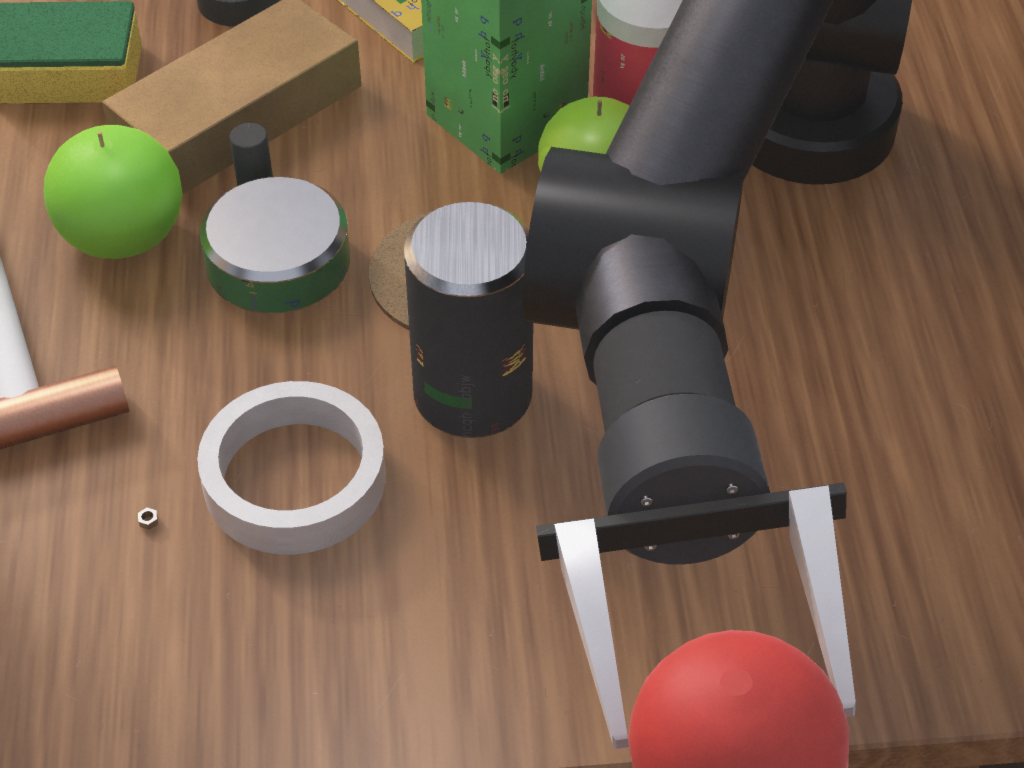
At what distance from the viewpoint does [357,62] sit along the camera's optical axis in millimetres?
1157

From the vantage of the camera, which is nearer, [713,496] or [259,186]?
[713,496]

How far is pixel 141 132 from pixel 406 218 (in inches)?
6.48

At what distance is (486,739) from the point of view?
87.0 cm

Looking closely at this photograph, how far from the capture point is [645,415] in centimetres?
72.2

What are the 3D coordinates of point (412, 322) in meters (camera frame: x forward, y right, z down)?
(0.940, -0.052, -0.032)

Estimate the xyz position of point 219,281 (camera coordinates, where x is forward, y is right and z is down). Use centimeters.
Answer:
(103.9, -16.8, -5.9)

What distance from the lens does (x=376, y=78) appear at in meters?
1.179

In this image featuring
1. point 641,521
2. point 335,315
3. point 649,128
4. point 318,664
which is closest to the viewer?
point 641,521

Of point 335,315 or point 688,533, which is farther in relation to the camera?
point 335,315

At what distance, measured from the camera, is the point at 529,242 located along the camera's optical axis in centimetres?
80.4

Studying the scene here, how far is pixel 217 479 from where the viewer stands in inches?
37.03

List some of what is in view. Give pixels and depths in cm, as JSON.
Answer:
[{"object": "can", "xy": [469, 319], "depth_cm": 90.9}, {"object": "nut", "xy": [145, 514], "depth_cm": 95.2}]

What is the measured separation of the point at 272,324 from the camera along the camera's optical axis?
104.2 centimetres

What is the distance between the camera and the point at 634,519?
0.714 metres

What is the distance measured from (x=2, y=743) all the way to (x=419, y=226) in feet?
1.067

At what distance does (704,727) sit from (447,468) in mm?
385

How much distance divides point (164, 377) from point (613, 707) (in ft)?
1.457
